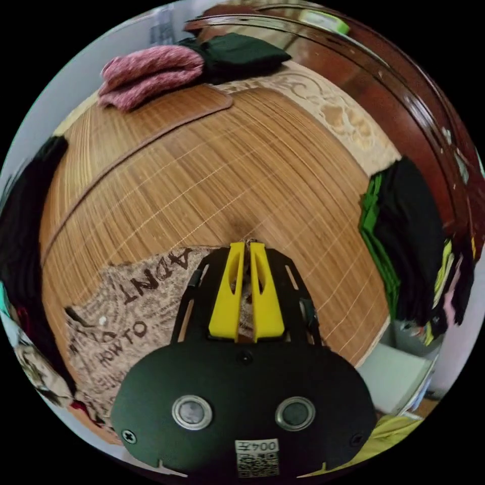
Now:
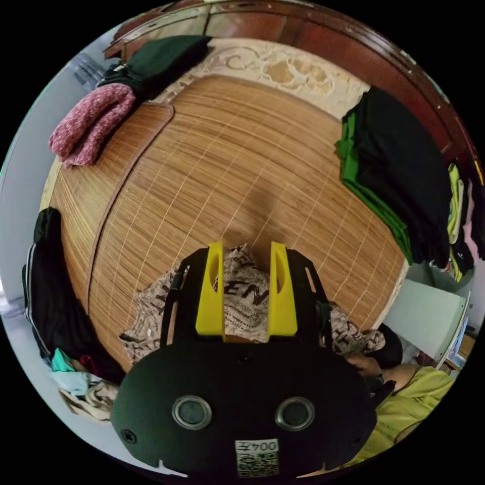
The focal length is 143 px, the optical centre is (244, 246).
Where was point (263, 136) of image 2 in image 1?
[307, 164]
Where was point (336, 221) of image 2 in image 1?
[347, 262]
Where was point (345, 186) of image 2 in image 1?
[360, 234]
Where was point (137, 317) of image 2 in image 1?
[94, 295]
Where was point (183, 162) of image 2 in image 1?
[226, 149]
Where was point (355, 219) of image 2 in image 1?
[361, 266]
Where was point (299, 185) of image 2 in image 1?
[326, 219]
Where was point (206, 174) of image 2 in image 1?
[246, 171]
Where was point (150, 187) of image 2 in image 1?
[181, 157]
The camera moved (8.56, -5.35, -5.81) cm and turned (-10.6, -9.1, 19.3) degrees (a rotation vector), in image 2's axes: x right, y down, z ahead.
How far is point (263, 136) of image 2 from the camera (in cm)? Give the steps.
In image 1: (307, 164)
Lens distortion: too large to triangulate
Estimated depth ~ 35.0 cm
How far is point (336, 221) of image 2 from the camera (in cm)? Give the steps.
In image 1: (347, 262)
Lens distortion: too large to triangulate
Estimated depth ~ 36.4 cm
